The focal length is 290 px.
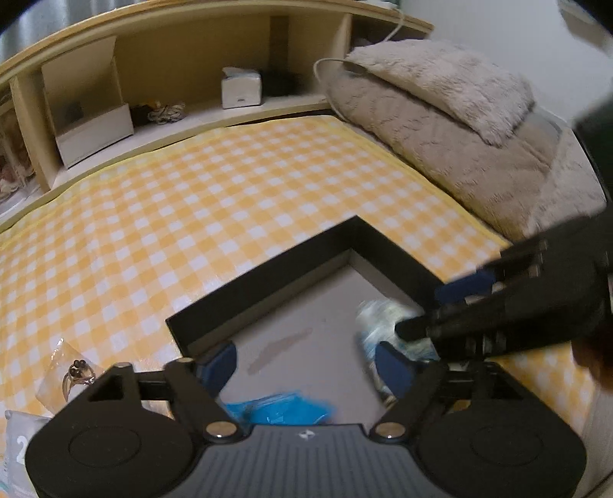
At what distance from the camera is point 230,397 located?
222 millimetres

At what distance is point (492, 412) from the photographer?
5.9 cm

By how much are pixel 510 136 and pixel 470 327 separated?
1.660ft

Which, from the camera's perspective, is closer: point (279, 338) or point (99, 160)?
point (279, 338)

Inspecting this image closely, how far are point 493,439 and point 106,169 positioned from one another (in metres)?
0.60

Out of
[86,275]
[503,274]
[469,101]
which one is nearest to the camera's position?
[503,274]

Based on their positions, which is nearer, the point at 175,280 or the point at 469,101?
the point at 175,280

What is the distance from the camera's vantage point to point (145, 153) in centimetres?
44.5

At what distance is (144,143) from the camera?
1.471 ft

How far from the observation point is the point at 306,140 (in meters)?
0.50

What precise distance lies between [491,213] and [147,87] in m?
0.81

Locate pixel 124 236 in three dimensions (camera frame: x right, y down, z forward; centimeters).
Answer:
(-24.2, -5.7, 32.4)

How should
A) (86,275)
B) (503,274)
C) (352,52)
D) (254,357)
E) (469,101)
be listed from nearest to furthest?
(503,274)
(254,357)
(86,275)
(469,101)
(352,52)

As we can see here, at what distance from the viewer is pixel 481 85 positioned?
36.5 cm

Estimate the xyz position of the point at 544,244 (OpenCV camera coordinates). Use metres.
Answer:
(0.152, -0.022, 0.134)

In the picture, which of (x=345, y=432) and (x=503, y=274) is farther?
(x=503, y=274)

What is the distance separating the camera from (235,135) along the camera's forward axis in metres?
0.49

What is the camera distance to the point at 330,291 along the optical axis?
29.4 centimetres

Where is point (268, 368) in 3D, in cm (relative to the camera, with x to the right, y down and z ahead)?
(-3.3, 7.8, 24.1)

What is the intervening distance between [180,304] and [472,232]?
0.41 metres

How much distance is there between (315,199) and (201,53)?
0.59 metres

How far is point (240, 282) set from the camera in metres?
0.22

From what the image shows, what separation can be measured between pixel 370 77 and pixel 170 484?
70.4cm
